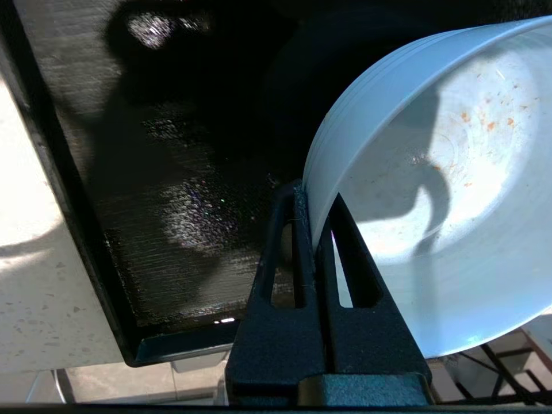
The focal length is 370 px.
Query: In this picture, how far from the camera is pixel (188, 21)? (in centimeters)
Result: Approximately 12.8 centimeters.
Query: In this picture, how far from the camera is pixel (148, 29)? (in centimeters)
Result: Approximately 12.7 centimeters.
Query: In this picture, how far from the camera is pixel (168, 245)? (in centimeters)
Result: Approximately 17.0 centimeters.
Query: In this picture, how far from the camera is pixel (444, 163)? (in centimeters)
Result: Approximately 16.4 centimeters.
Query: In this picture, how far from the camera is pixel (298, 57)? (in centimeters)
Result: Approximately 13.9 centimeters.
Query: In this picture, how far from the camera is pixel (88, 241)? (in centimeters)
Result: Approximately 15.4 centimeters.
